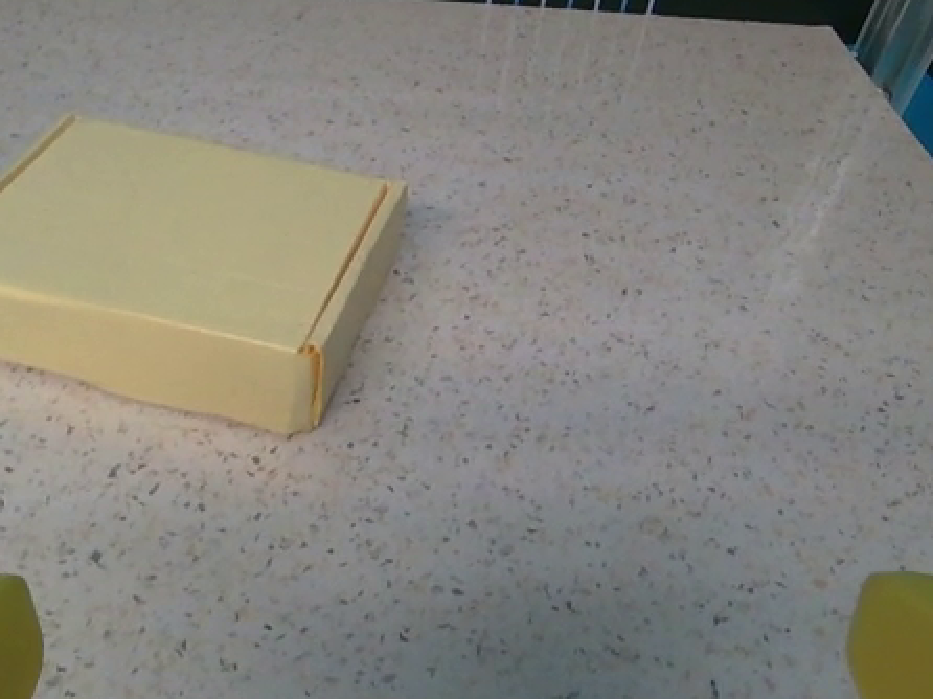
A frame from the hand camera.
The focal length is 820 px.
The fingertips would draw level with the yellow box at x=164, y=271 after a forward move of 19.6 cm.
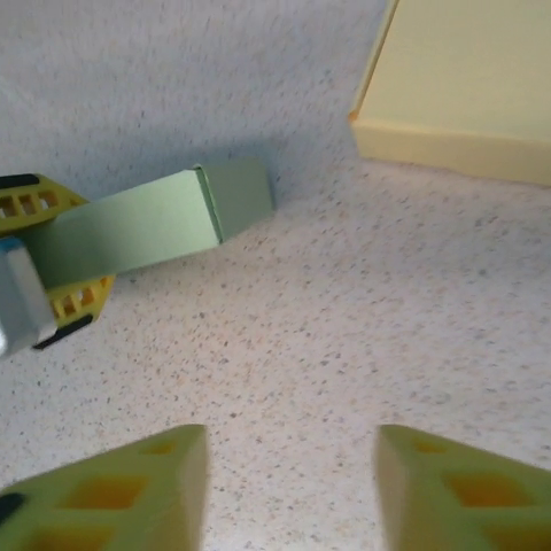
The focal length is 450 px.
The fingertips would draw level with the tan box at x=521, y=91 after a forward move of 19.8 cm.
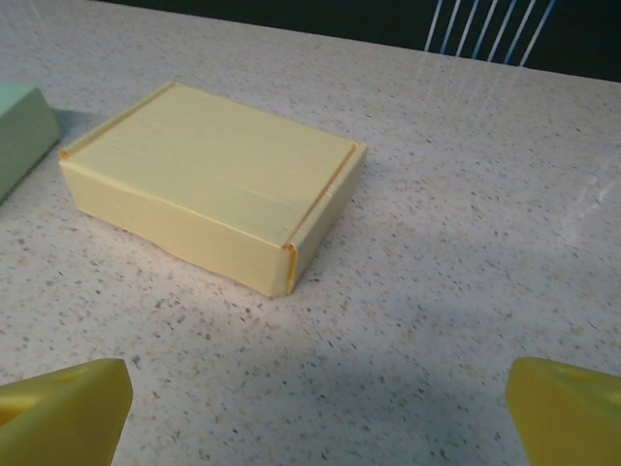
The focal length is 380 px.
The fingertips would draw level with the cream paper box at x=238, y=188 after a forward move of 12.8 cm.
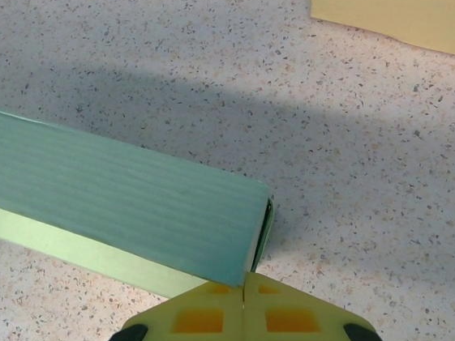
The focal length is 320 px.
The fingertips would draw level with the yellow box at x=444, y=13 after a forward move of 14.0 cm.
